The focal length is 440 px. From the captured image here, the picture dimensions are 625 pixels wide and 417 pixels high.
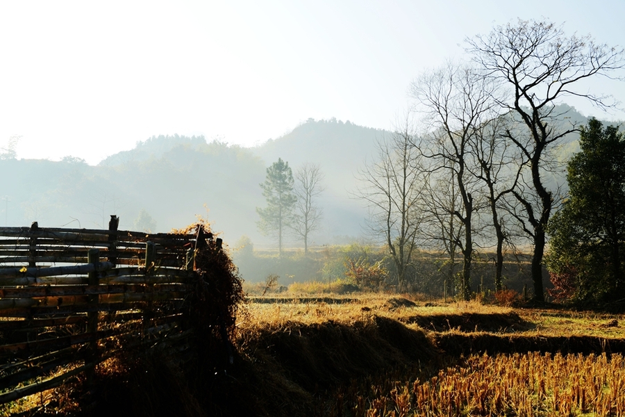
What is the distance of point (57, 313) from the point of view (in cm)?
414

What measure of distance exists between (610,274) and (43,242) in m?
20.3

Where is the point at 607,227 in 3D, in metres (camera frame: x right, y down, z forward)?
(12.50, 0.81, 18.48)

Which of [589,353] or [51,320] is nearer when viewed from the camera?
[51,320]

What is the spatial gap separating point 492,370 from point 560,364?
4.46 feet

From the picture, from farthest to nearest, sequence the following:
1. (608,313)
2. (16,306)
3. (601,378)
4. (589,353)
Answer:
1. (608,313)
2. (589,353)
3. (601,378)
4. (16,306)

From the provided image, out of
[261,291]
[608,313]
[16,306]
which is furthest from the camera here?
[261,291]

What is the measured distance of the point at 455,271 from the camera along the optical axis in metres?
34.9

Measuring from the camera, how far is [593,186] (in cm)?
1862

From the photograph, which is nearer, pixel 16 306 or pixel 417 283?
pixel 16 306

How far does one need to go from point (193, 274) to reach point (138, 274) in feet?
2.45

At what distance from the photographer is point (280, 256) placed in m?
55.7

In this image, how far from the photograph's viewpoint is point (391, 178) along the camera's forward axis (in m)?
33.9

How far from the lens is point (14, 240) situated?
26.2 feet

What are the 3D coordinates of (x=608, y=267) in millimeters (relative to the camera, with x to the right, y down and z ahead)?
(12497, 2505, 18438)

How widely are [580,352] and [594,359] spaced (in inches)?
27.4

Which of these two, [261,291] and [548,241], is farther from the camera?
[261,291]

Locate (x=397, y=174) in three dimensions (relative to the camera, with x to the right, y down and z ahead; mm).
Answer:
(6443, -2603, 33094)

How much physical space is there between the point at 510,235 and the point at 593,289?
480cm

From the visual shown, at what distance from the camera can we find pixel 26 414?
3850 mm

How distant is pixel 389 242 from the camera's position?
29.8 meters

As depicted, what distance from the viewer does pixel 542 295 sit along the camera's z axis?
2045 cm

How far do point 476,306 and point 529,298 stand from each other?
304 inches
